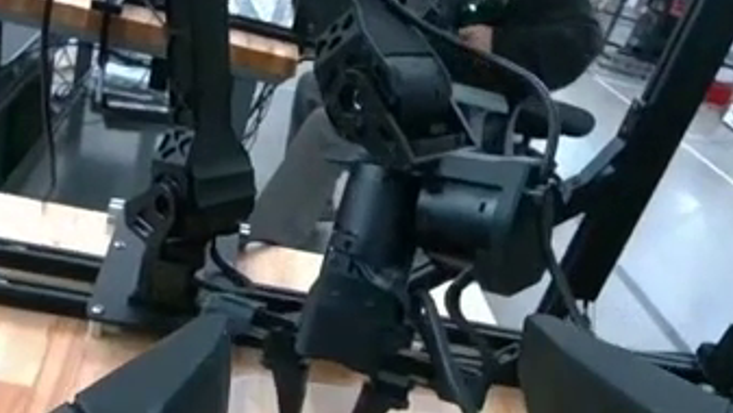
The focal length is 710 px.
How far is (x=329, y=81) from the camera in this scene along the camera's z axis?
0.421 metres

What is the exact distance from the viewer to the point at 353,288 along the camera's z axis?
407 mm

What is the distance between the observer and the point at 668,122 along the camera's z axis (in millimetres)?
569

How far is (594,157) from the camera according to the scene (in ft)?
1.947

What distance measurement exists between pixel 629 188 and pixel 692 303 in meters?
2.628

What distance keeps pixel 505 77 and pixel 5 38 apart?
57.29 inches

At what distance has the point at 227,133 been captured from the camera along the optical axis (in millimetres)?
549

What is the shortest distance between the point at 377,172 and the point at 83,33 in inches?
48.56

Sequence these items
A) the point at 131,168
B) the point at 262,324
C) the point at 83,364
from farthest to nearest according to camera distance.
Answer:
the point at 131,168, the point at 262,324, the point at 83,364

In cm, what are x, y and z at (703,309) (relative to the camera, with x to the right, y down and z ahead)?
(136.3, 42.1, 292.2)

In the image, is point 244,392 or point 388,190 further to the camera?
point 244,392

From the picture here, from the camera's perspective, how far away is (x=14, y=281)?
57.7 cm

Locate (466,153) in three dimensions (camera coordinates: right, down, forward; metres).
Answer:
(0.057, -0.031, 0.416)

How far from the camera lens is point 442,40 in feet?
1.424

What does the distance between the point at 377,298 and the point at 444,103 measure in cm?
12.1

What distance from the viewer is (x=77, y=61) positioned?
2.363m

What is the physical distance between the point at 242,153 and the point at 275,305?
6.31 inches

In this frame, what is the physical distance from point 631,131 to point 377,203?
26.6 centimetres

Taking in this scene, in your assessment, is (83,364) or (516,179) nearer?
(516,179)

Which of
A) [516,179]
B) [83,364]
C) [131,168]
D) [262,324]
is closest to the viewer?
[516,179]

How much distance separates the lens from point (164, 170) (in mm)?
544

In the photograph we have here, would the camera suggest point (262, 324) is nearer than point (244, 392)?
No

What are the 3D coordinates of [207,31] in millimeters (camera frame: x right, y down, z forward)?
(-116, -127, 509)
